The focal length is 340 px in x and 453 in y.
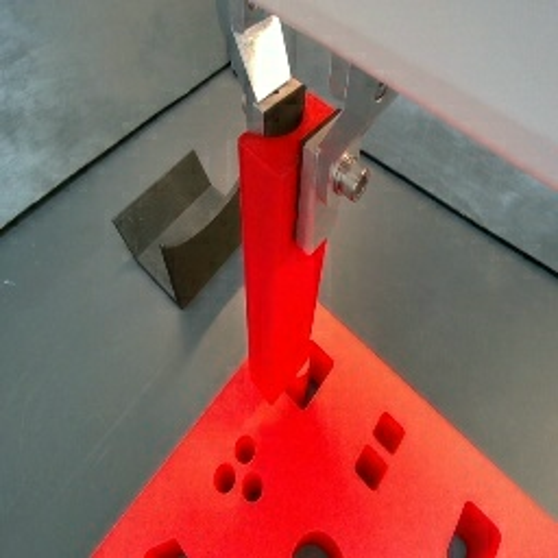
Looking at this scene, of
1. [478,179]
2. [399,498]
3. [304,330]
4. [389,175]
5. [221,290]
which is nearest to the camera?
[304,330]

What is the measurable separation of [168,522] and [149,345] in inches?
5.73

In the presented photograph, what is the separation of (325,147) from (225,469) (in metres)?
0.193

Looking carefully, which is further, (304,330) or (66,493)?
(66,493)

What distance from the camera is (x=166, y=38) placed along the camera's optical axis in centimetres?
50.5

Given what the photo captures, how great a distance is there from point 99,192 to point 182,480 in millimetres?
322

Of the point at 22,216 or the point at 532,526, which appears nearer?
the point at 532,526

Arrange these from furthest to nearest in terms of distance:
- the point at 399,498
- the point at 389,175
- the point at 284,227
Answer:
the point at 389,175 → the point at 399,498 → the point at 284,227

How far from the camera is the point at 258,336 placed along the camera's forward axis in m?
0.188

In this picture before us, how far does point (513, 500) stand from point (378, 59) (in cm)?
25.4

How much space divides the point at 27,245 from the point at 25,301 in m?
0.065

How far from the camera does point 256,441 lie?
24.5cm

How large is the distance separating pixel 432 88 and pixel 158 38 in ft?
1.749

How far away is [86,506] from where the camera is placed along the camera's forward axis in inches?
10.64

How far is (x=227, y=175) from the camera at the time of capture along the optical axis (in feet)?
1.478

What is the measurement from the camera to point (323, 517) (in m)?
0.222

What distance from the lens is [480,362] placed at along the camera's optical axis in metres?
0.325

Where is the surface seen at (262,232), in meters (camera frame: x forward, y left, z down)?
(0.136, 0.004, -0.015)

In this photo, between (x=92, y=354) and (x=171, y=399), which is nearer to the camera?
(x=171, y=399)

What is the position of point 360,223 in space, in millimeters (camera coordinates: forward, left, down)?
(410, -106, -52)

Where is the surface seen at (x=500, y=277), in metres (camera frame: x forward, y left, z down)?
(0.370, -0.249, -0.003)

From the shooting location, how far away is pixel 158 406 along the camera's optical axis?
1.011 ft

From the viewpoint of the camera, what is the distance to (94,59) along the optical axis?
1.473 ft
